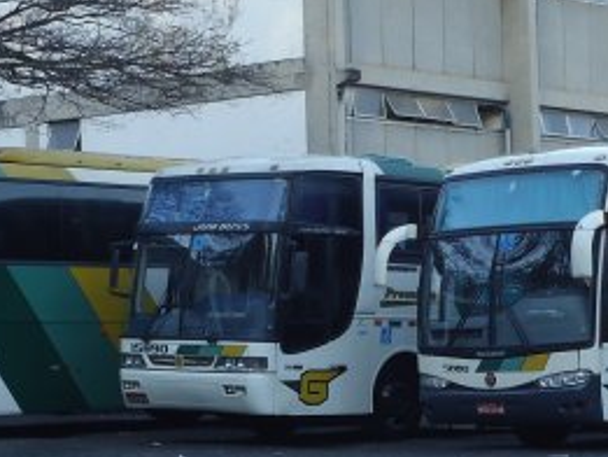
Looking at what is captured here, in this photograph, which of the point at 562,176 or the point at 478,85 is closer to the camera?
the point at 562,176

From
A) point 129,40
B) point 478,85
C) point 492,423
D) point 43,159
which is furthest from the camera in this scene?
point 478,85

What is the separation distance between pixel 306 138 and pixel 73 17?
6.49m

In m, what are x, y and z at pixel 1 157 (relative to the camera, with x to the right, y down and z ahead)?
(-4.07, -0.95, 26.76)

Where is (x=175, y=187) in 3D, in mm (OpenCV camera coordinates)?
(-1630, -514, 25231)

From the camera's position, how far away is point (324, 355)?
24293 millimetres

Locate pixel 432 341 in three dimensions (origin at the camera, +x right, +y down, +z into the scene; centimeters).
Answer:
(151, 133, 2304)

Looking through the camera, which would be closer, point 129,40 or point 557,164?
point 557,164

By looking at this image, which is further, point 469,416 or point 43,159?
point 43,159

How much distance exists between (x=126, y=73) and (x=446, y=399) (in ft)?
37.6

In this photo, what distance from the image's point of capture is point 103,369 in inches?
1086

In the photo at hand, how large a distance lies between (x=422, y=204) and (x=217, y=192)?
9.86 feet

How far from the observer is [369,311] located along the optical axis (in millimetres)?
24913

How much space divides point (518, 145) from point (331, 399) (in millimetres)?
17322

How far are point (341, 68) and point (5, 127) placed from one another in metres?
9.64

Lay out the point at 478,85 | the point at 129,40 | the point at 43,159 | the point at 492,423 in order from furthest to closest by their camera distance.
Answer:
the point at 478,85 → the point at 129,40 → the point at 43,159 → the point at 492,423

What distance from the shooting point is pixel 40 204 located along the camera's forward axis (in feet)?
88.4

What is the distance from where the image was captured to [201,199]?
24.8 meters

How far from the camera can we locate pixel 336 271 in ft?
80.5

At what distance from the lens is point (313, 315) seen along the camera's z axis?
2426 centimetres

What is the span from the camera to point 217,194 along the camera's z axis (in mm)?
24743

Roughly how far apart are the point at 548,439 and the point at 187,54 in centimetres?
1172

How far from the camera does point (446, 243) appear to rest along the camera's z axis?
23268 millimetres
